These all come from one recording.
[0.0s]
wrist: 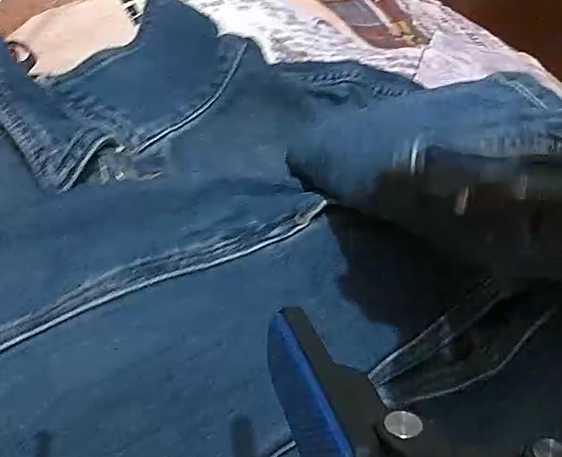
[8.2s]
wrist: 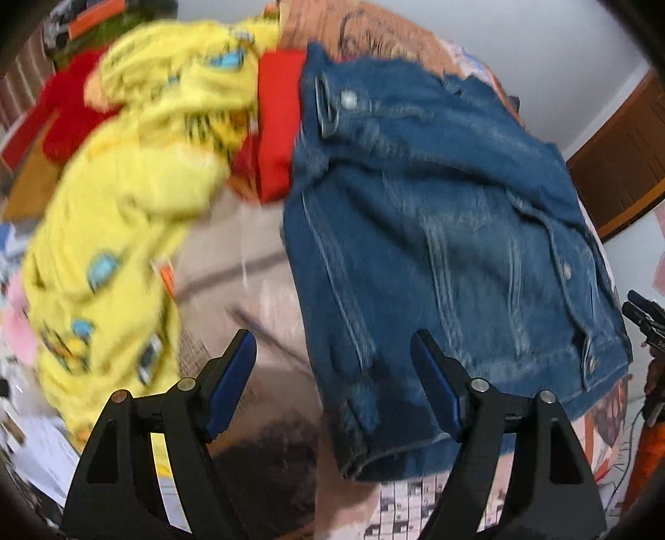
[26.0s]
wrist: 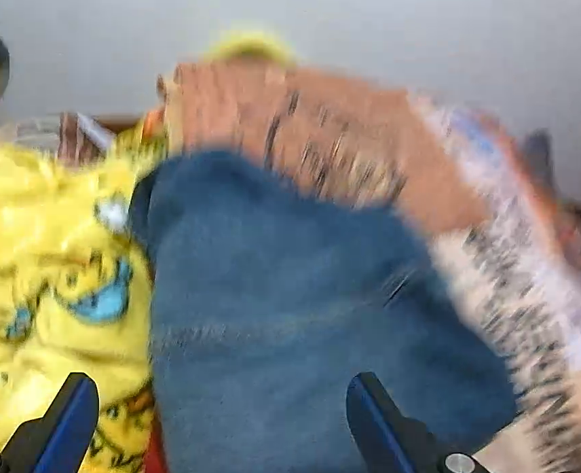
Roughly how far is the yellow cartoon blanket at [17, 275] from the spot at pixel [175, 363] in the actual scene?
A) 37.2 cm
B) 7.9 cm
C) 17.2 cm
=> C
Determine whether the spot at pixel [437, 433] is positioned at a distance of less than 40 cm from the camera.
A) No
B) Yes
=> B
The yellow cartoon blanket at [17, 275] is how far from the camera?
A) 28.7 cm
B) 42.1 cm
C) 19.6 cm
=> A
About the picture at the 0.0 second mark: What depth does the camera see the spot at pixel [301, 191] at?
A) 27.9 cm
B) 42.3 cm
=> A
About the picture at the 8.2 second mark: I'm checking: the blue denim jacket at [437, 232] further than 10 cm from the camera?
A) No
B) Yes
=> B
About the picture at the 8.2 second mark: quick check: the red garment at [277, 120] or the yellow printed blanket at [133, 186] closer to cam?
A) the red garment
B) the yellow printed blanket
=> B
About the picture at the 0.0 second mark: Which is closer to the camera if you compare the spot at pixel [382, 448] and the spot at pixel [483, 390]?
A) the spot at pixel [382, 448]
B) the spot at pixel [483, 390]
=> A
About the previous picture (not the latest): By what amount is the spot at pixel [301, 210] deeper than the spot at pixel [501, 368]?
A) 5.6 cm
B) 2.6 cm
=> A
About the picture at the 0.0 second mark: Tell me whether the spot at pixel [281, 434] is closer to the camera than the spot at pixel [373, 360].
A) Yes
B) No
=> A
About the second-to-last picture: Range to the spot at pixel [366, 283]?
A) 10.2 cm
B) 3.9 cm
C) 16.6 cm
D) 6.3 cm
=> C
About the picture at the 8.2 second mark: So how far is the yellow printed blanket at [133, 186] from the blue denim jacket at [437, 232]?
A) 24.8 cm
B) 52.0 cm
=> A
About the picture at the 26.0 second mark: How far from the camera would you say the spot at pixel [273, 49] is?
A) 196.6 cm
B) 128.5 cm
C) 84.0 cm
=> B
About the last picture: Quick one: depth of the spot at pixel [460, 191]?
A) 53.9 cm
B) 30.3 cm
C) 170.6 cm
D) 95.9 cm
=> A
